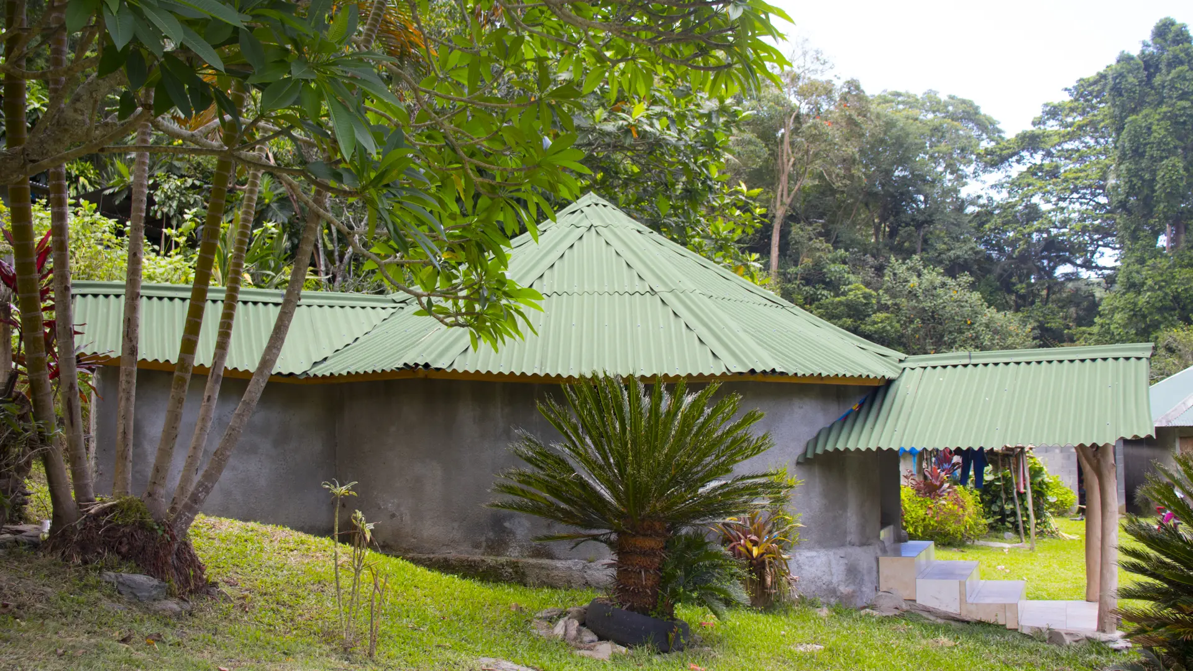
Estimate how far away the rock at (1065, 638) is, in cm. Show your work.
Edges: (1044, 635), (1087, 640)
Real span ≈ 42.9 cm
Span in pixels = sqrt((1087 - 1044)^2 + (640 - 635)^2) = 43 px
Focal length ≈ 920 px
Depth = focal length * real span / span in pixels = 920 * 42.9 / 43 = 917.9 cm
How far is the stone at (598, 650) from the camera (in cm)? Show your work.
Edges: (578, 649), (616, 652)
Real span ≈ 30.3 cm
Span in pixels = sqrt((616 - 578)^2 + (652 - 649)^2) = 38 px
Depth = focal length * real span / span in pixels = 920 * 30.3 / 38 = 733.6 cm
